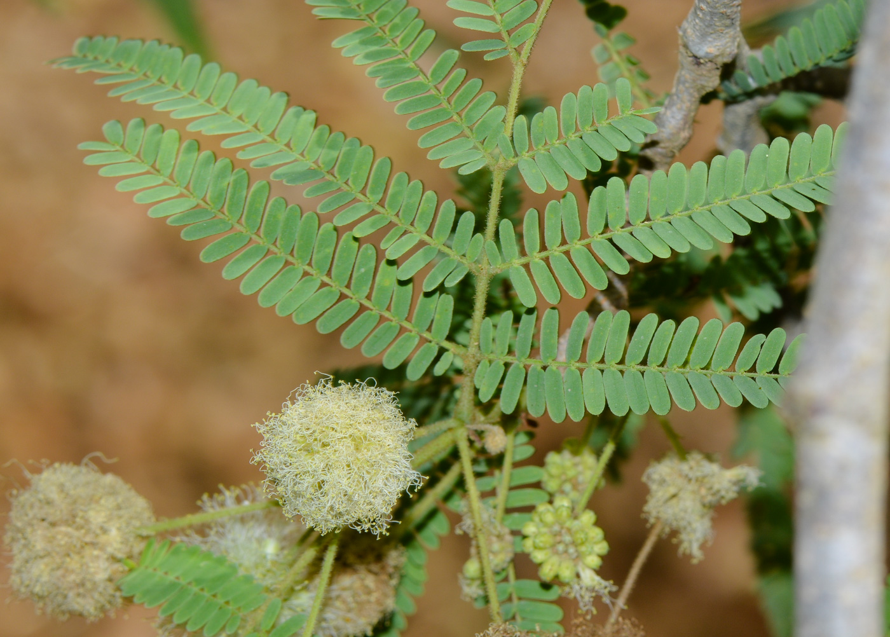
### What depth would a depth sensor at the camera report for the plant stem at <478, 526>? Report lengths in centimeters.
8.9 cm

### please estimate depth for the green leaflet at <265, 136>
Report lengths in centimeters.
9.0 cm

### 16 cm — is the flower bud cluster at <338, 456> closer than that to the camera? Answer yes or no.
yes

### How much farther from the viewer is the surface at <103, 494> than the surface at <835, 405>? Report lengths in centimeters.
4.4 cm

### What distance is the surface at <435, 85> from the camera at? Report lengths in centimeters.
8.5 cm

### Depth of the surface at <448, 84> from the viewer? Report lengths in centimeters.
8.4 cm

